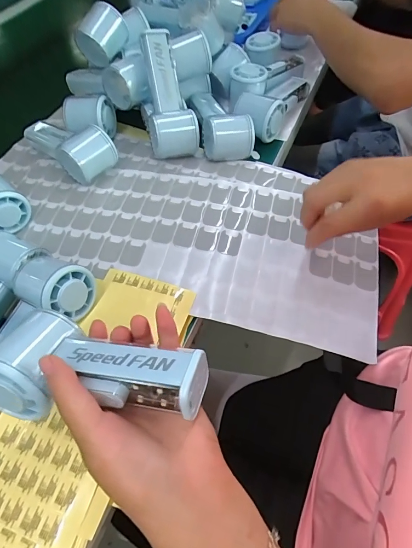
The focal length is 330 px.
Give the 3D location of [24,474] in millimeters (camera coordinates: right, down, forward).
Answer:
(-143, 159, 263)

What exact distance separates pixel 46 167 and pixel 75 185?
2.62 inches

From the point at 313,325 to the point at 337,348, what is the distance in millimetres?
31

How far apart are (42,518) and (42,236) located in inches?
11.54

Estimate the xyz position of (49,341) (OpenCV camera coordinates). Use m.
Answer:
(-0.108, 0.047, 0.229)

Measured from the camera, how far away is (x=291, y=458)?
1.383 feet

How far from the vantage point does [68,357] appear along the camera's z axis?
0.221 metres

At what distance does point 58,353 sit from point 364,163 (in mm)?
303

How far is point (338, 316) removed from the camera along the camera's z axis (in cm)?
34.7

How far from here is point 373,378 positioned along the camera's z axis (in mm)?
393

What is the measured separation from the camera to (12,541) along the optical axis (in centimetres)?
24.3

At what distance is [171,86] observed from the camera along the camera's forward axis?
1.459 feet

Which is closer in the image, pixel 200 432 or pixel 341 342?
pixel 200 432

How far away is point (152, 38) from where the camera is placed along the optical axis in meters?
0.430

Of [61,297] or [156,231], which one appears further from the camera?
[156,231]

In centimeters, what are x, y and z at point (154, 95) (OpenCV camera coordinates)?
(-6.9, -23.9, 44.7)

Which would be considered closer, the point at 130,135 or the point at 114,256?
the point at 114,256

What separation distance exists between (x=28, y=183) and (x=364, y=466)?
0.518 metres

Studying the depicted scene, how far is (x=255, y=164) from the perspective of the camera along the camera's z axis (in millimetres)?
456

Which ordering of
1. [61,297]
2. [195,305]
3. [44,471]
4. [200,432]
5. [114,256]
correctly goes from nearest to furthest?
[200,432] → [44,471] → [61,297] → [195,305] → [114,256]

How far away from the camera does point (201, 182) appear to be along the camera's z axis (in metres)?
0.439

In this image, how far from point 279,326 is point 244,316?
3.7cm

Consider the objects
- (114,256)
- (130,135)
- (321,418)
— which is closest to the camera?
(114,256)
